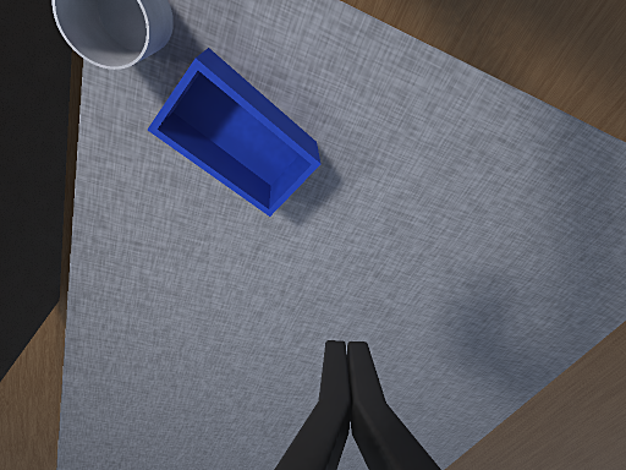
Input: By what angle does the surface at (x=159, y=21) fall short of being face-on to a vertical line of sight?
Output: 89°.
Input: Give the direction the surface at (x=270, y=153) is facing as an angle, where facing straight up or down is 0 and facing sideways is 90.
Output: 0°.
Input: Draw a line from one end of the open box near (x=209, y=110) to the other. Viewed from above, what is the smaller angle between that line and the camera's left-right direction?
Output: 42°.
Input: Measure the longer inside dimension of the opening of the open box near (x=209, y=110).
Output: 14.2 cm.
